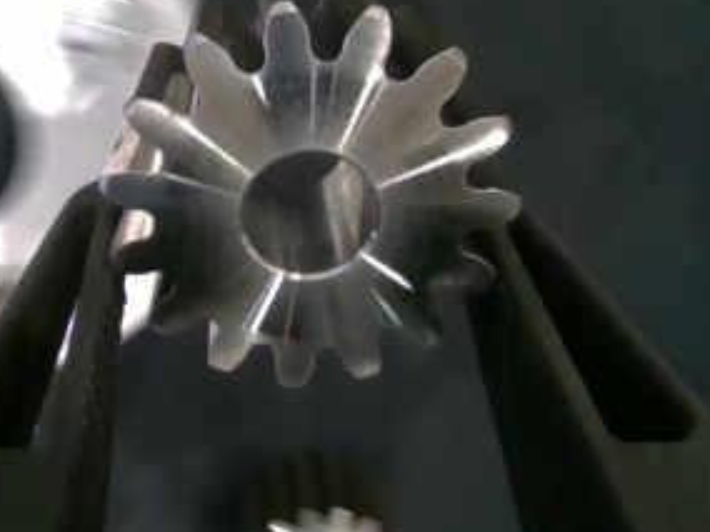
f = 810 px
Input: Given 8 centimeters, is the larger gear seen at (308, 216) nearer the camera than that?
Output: Nope.
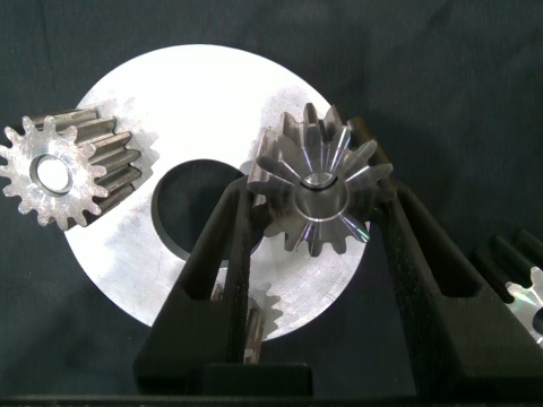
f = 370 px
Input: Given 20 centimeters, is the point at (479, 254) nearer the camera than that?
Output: Yep.
